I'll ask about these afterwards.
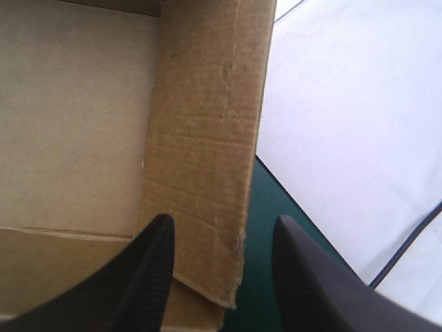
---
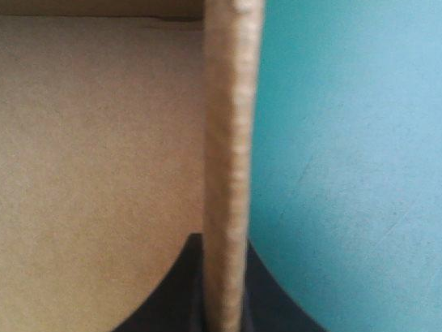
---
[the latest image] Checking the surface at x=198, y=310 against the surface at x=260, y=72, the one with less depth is the surface at x=198, y=310.
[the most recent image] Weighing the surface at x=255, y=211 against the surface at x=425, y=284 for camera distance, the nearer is the surface at x=425, y=284.
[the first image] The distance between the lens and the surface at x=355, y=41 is 30 cm.
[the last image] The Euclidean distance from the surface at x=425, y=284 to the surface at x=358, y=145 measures 12 cm.
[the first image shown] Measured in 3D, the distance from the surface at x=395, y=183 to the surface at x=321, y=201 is 7 cm.
